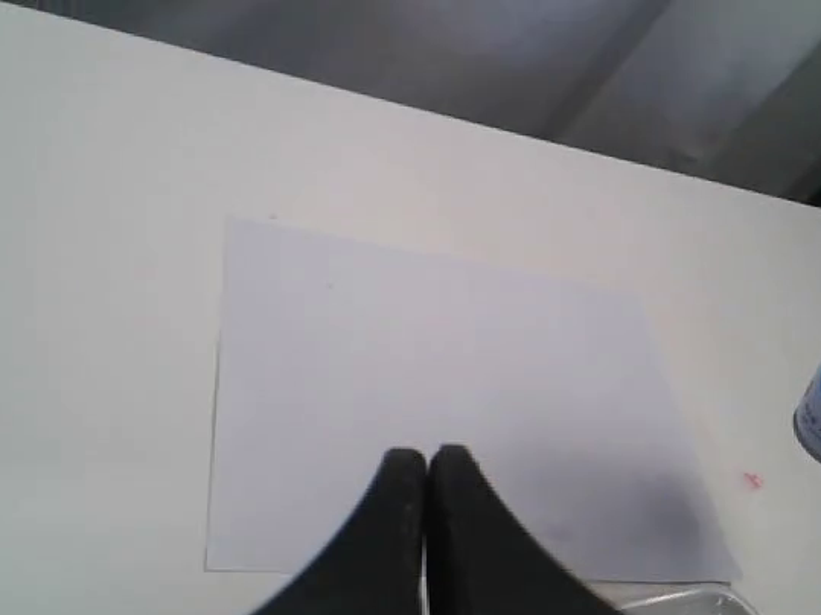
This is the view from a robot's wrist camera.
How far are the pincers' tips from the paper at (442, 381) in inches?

13.9 inches.

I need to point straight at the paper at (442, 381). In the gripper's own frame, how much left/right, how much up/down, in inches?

Right 0.4 inches and down 4.9 inches.

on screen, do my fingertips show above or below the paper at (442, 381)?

Below.

